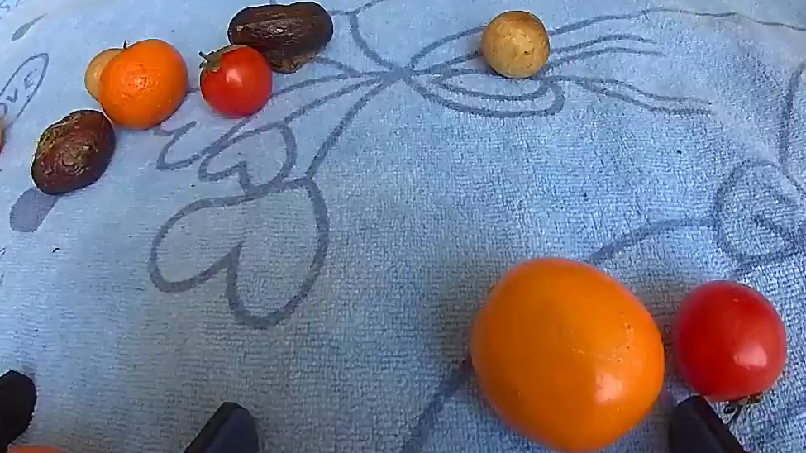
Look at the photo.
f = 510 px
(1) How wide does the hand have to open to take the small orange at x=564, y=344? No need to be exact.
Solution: ~4 cm.
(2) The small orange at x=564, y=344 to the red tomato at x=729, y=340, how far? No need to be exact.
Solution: ~4 cm.
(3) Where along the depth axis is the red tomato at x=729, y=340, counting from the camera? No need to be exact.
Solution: ~10 cm.
